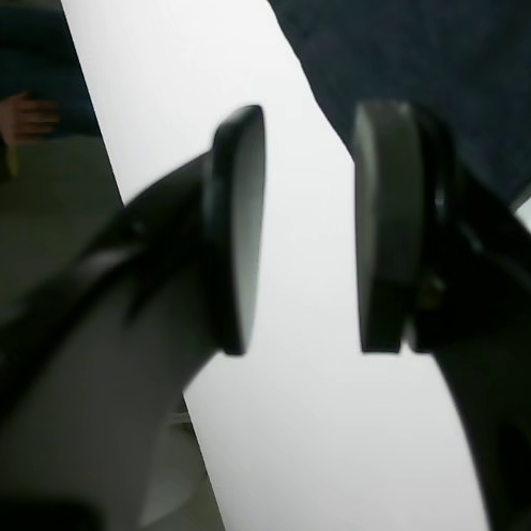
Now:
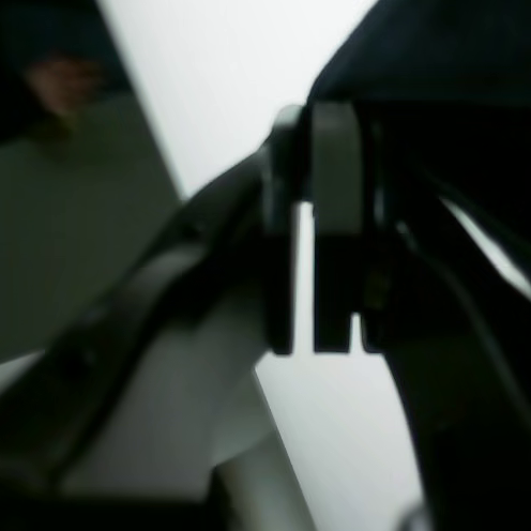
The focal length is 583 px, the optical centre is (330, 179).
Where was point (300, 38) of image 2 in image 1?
[212, 26]
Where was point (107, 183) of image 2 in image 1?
[48, 234]
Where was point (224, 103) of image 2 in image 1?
[161, 95]
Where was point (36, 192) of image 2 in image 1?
out of view
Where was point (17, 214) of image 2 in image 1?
out of view
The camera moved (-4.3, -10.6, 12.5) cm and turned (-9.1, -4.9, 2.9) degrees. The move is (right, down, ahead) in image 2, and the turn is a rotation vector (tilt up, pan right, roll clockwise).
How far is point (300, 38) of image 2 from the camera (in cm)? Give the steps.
In image 1: (212, 26)
Lens distortion: small
Corrected for the turn = (212, 26) rotated by (9.1, 4.9, -2.9) degrees = (248, -70)
Disparity in y = -70 - 38 = -108 px
Pixels from centre = -70 - 179 = -249 px
Depth = (focal length * move down - pixels from centre * move ahead) / disparity = (583 * (-10.6) - (-249) * 12.5) / (-108) = (-6179.8 - (-3112.5)) / (-108) = -3067.3 / (-108) = 28.4 cm
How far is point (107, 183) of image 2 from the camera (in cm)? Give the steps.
In image 1: (48, 234)
Lens distortion: small
Corrected for the turn = (48, 234) rotated by (9.1, 4.9, -2.9) degrees = (109, 153)
Disparity in y = 153 - 183 = -30 px
Pixels from centre = 153 - 179 = -26 px
Depth = (focal length * move down - pixels from centre * move ahead) / disparity = (583 * (-10.6) - (-26) * 12.5) / (-30) = (-6179.8 - (-325)) / (-30) = -5854.8 / (-30) = 195.2 cm
